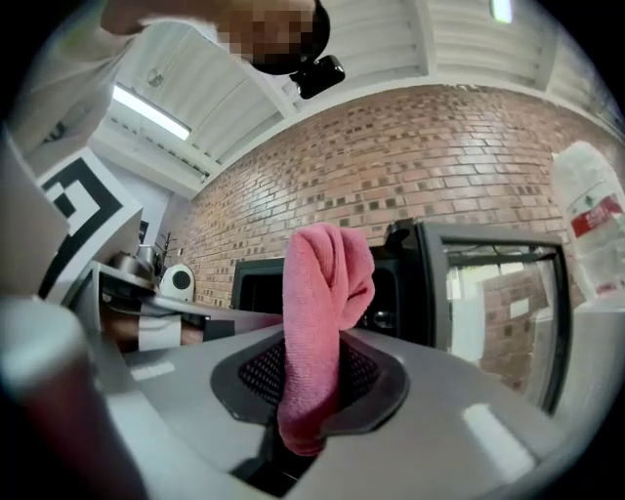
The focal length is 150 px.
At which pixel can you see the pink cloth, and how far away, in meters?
(321, 321), 0.070 meters

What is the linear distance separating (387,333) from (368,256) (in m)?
0.162

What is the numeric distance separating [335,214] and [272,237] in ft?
1.223

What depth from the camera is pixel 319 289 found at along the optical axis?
7.9 cm

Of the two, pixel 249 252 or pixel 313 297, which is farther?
pixel 249 252

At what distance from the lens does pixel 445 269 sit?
0.099 metres

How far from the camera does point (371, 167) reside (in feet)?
2.086

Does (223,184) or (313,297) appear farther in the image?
(223,184)

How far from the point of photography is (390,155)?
606mm

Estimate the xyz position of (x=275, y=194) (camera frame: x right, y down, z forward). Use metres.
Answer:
(-0.259, -0.356, 0.897)

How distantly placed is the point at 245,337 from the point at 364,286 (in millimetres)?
85

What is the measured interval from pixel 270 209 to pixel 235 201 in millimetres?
505

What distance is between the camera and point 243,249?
2.971 feet

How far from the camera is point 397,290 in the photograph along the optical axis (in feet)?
0.541

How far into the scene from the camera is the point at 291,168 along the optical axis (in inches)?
35.50

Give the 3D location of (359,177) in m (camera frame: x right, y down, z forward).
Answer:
(0.210, -0.351, 0.652)

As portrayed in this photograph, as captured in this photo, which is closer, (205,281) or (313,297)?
(313,297)

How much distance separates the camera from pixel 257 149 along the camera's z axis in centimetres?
126.2
